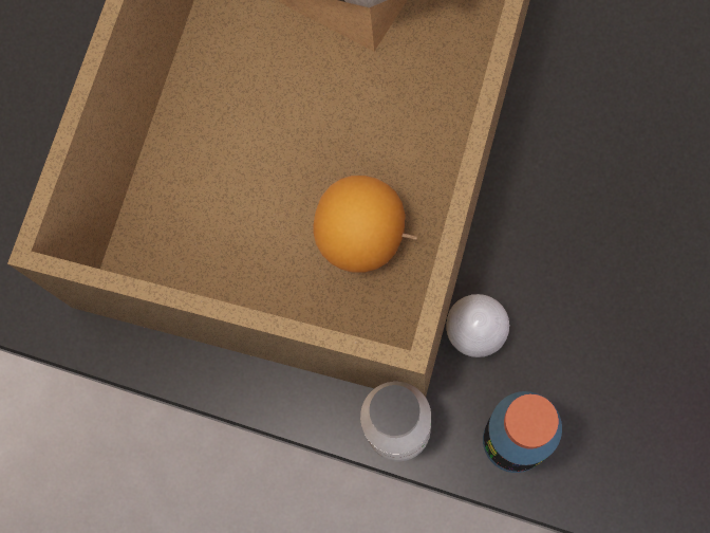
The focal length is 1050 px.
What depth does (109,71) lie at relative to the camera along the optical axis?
2.246ft

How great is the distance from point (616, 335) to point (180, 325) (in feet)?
0.977

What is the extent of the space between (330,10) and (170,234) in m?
0.200

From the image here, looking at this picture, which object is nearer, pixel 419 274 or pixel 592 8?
pixel 419 274

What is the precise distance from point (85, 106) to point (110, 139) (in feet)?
0.181

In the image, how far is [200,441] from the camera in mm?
1520

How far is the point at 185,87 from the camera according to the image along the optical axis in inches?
31.04

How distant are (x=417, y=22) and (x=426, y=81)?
49 millimetres

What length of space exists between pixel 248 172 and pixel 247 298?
0.094 metres

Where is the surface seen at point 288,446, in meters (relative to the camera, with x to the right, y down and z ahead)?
(-0.095, 0.259, 1.509)

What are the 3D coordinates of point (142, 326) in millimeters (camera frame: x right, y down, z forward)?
(-151, 42, 744)

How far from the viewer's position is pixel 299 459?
1504 millimetres

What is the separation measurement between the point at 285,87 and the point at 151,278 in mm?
173

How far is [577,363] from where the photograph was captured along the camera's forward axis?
2.360 feet

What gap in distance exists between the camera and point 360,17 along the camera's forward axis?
744 millimetres

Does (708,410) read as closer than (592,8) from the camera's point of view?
Yes

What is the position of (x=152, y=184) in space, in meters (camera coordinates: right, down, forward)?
(-0.148, -0.060, 0.770)

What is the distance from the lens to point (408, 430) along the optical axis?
2.016 feet

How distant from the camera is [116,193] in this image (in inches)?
29.55

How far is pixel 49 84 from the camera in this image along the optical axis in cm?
80.0

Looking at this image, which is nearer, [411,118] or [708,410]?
[708,410]
